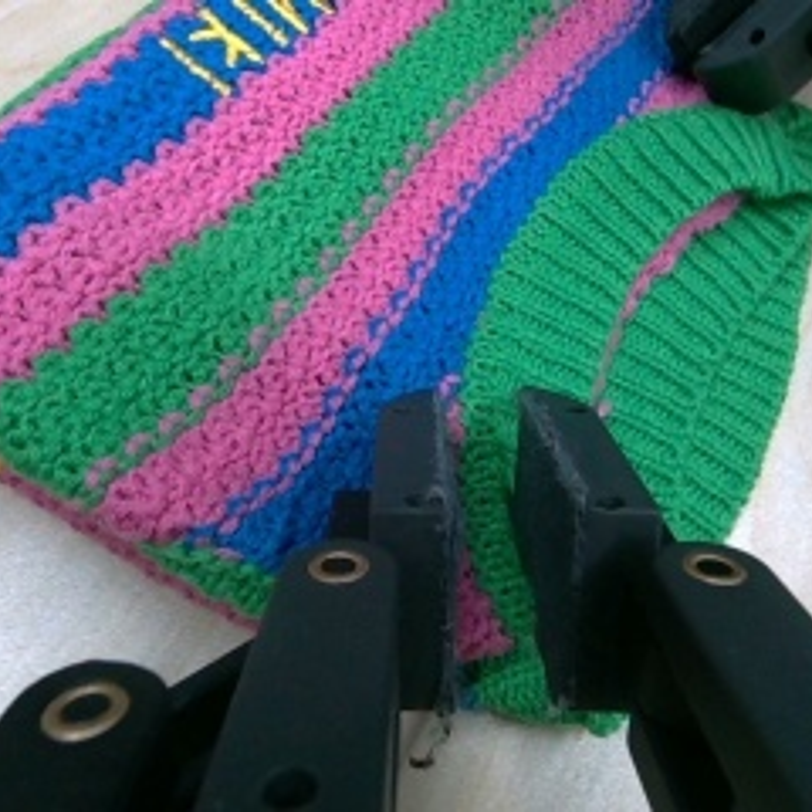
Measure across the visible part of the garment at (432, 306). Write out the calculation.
Real size ~ 11.6 cm
Edge pixels: (57, 72), (743, 501)
Size in the image = sqrt((743 - 57)**2 + (501 - 72)**2) = 809 px
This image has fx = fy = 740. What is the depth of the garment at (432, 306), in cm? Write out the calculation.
Depth = focal length * real size / size in the image = 740 * 11.6 / 809 = 10.6 cm
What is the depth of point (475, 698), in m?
0.094
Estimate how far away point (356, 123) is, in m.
0.115
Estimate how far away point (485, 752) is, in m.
0.099
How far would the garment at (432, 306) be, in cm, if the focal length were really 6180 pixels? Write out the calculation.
Depth = focal length * real size / size in the image = 6180 * 11.6 / 809 = 88.6 cm
